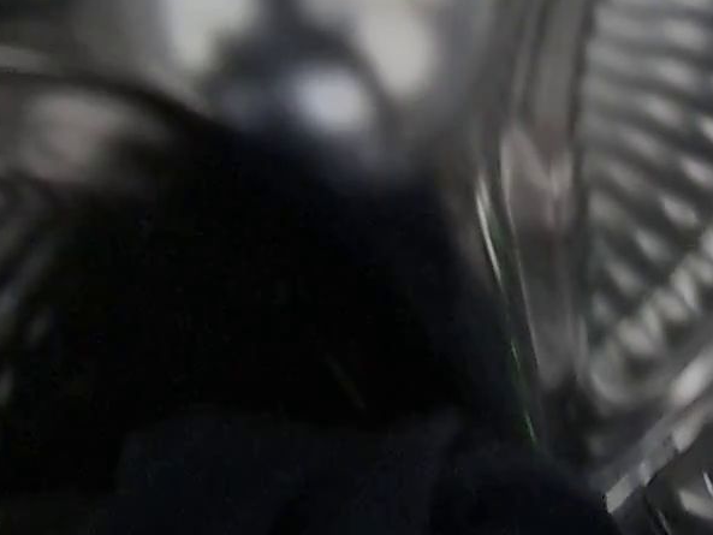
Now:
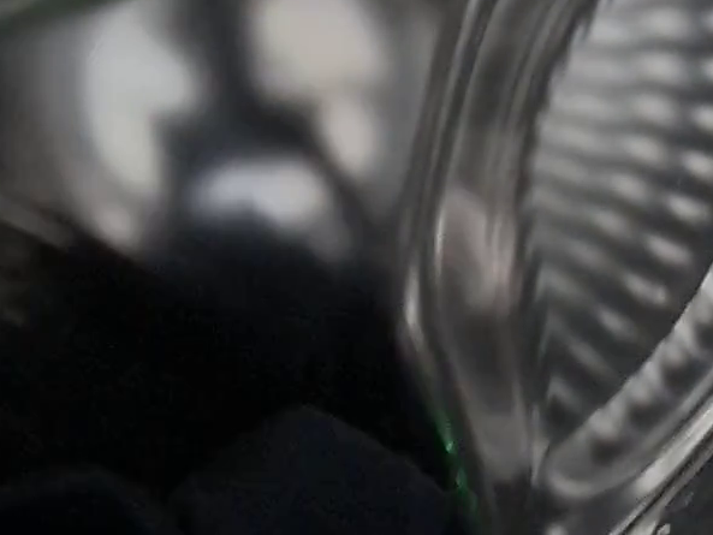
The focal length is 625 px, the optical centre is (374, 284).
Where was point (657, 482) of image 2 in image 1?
[693, 390]
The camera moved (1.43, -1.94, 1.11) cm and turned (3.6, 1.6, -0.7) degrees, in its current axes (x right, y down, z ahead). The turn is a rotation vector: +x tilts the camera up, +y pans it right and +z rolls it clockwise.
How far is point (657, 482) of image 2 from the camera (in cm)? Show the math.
In image 1: (693, 390)
Lens distortion: too large to triangulate
Estimated depth: about 25.6 cm
